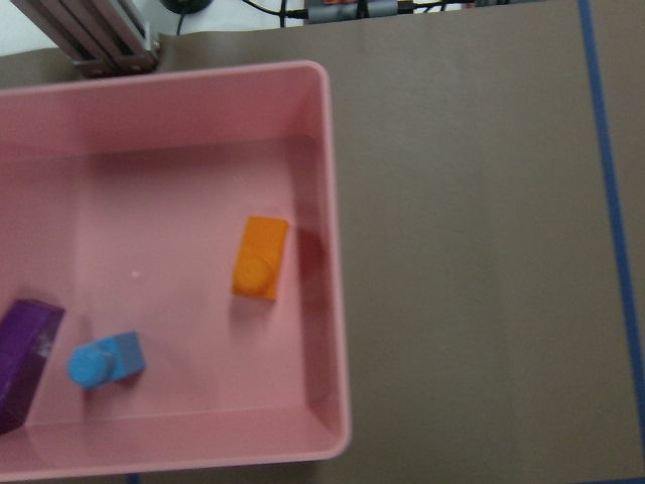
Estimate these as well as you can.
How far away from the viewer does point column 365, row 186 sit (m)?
0.386 m

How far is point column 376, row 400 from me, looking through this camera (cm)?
36.1 cm

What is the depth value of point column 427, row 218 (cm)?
38.1 cm

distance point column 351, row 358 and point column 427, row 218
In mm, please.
129 mm

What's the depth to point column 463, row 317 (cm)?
36.8 cm

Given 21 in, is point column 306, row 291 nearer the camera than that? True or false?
true

